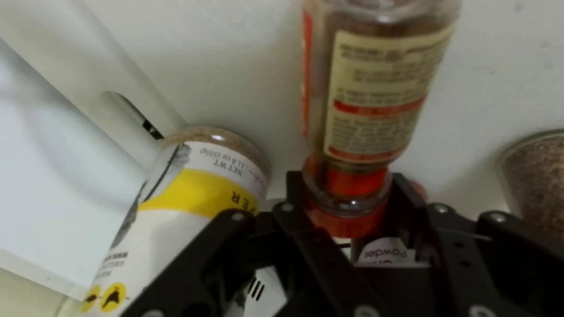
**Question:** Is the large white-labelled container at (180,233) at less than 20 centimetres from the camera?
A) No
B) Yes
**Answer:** B

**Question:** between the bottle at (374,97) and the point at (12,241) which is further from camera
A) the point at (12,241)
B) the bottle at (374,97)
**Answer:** A

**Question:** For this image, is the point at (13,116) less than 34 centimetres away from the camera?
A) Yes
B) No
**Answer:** A

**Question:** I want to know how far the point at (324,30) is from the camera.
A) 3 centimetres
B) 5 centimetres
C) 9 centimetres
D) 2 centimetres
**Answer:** C

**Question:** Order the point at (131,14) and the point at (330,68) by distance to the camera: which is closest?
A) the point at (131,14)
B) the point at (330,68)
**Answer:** B

